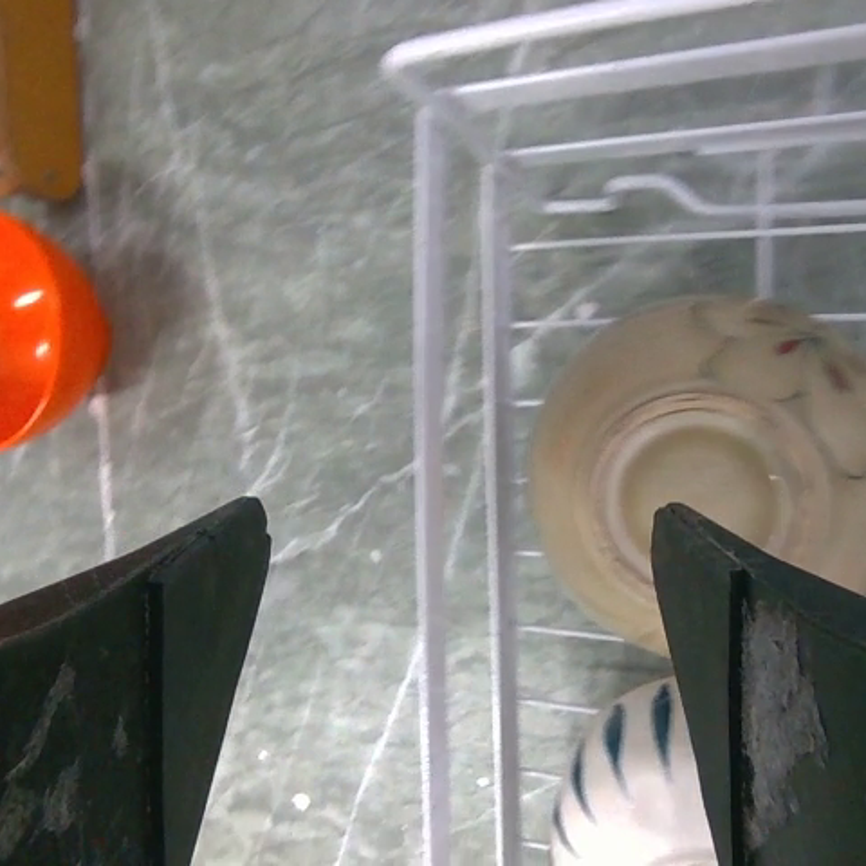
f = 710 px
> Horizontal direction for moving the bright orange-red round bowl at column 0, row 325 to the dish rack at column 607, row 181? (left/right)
right
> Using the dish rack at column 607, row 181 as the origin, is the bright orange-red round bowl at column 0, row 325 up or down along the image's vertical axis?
down
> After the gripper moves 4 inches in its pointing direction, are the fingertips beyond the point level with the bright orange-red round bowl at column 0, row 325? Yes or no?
no
